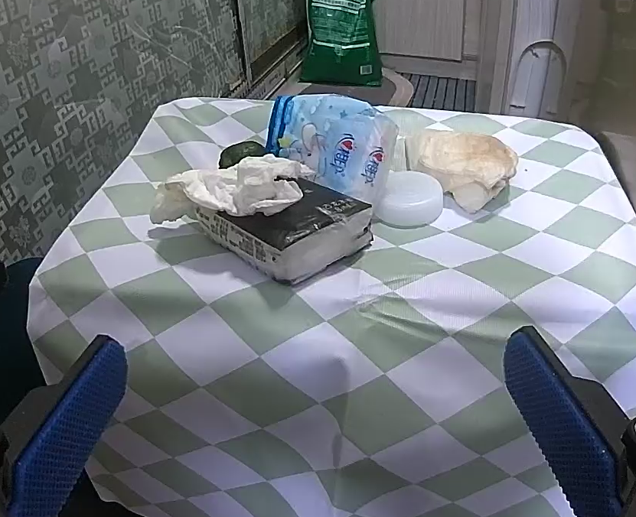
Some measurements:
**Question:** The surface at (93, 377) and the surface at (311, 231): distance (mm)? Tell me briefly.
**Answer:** The straight-line distance between the surface at (93, 377) and the surface at (311, 231) is 111 mm.

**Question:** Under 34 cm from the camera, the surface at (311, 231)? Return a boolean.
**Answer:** true

